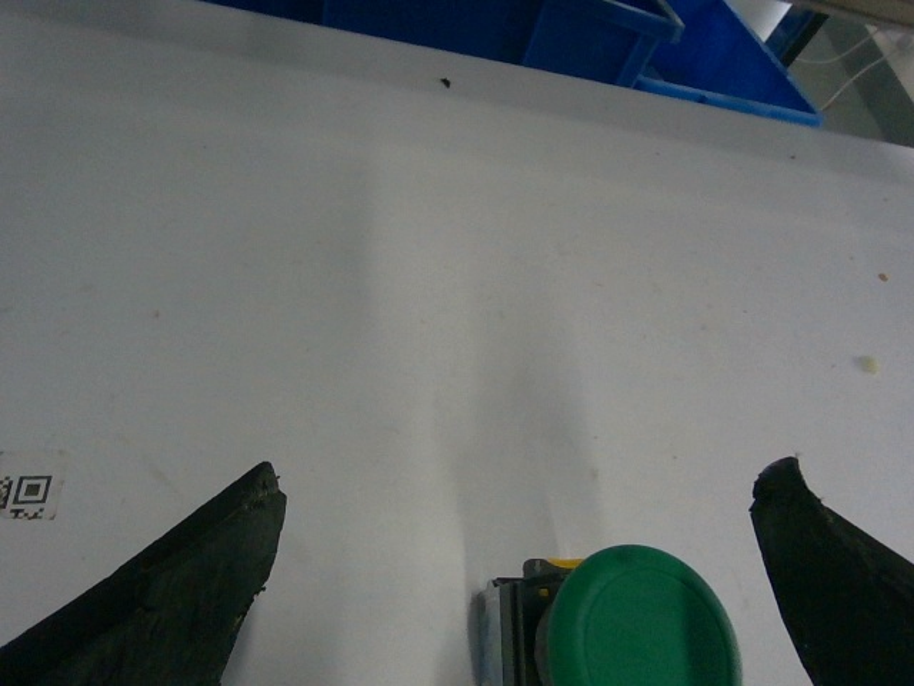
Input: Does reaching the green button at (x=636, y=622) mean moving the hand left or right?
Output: Pretty sure it's right.
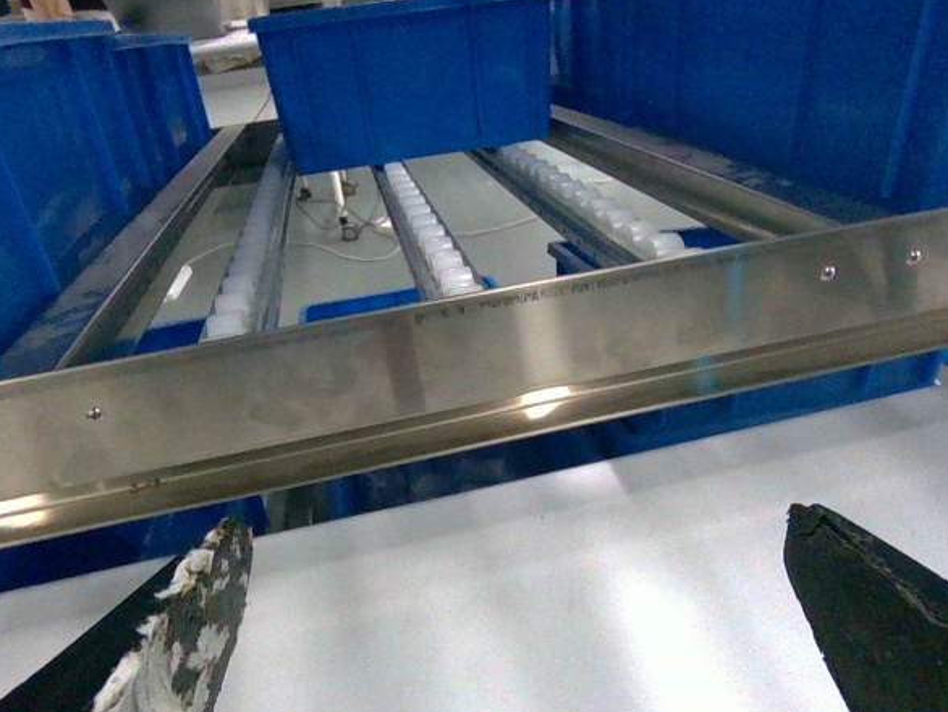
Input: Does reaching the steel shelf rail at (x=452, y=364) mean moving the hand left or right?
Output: Pretty sure it's left.
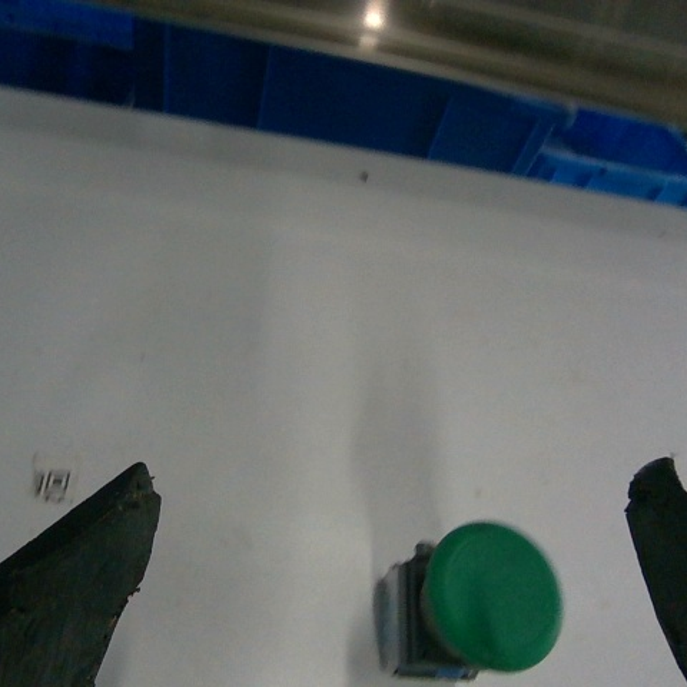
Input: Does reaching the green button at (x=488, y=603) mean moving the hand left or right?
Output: Pretty sure it's right.
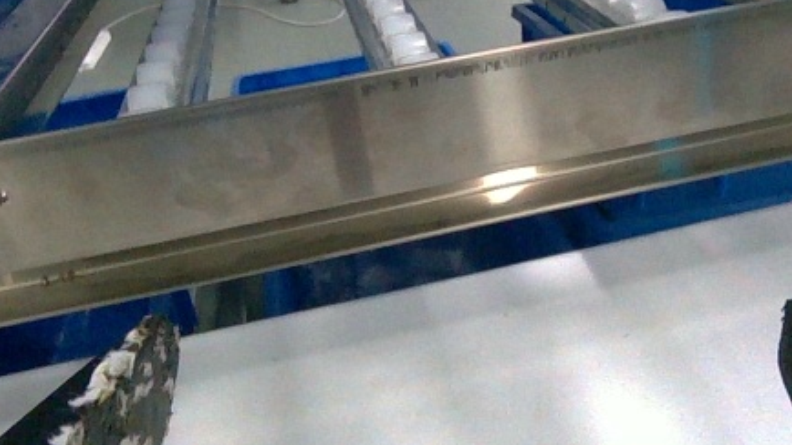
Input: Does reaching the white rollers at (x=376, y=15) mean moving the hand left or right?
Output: Pretty sure it's left.
